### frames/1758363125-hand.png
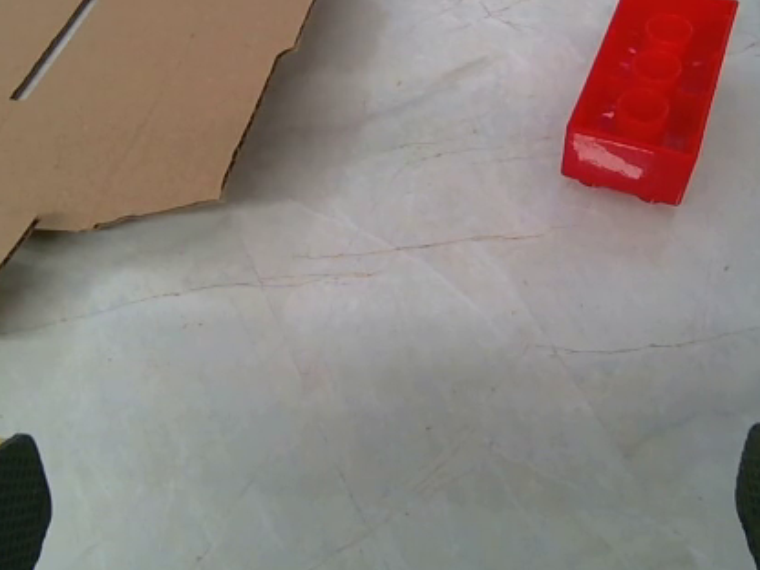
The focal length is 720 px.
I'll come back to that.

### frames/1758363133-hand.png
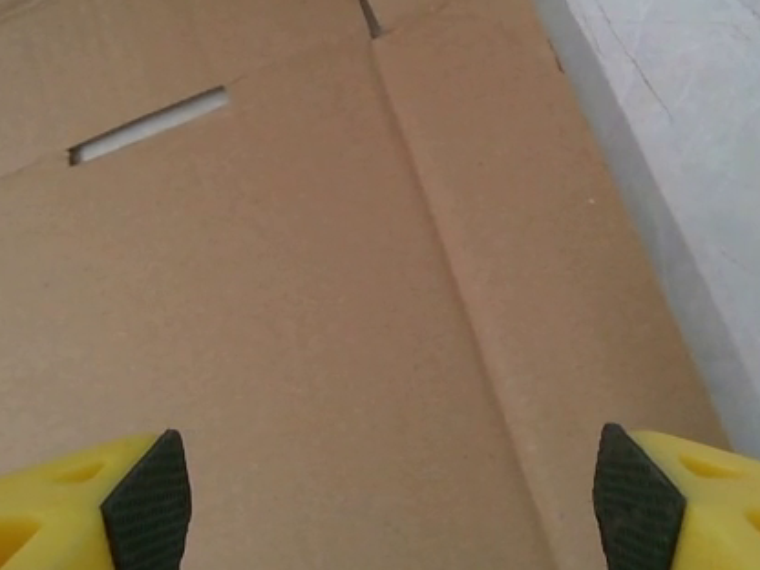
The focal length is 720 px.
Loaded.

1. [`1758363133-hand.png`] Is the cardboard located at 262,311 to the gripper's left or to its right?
left
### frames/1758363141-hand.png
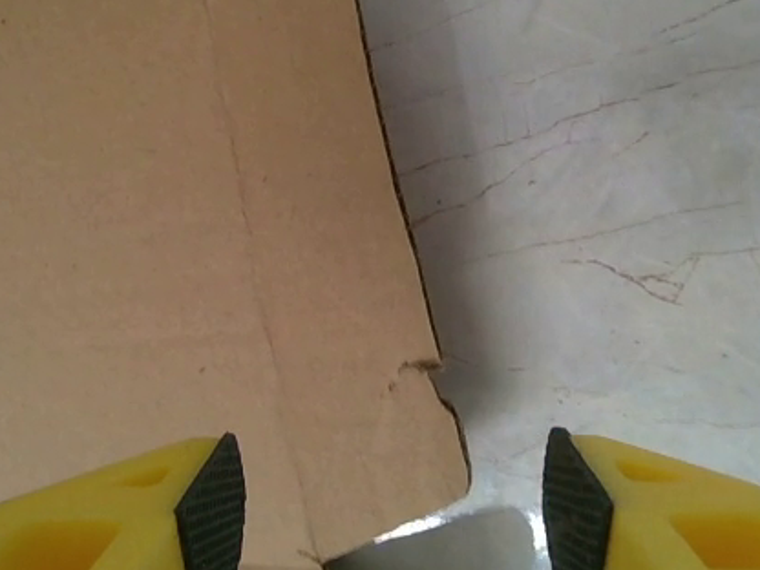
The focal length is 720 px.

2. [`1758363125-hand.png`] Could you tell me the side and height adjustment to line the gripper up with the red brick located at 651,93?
right 2.7 in, up 0.6 in
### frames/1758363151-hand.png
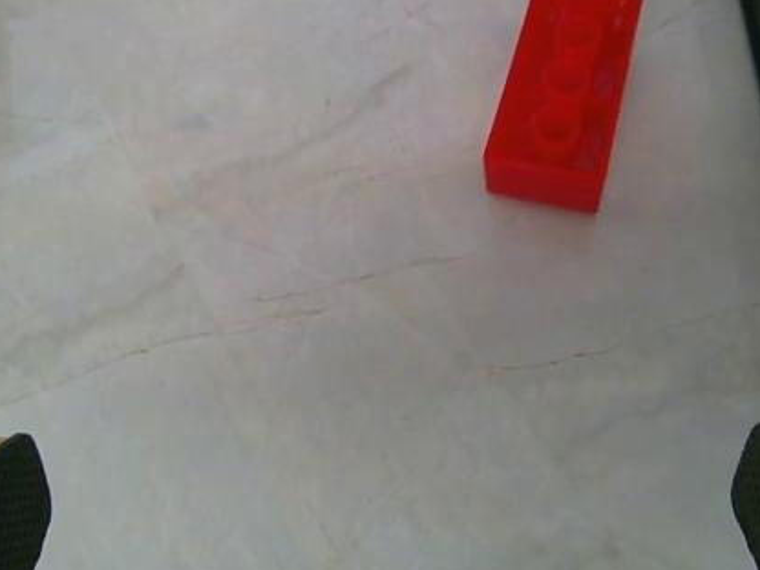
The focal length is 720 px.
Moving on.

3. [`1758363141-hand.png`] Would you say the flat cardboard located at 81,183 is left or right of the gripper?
left
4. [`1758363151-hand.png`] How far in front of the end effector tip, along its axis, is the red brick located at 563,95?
4.7 in
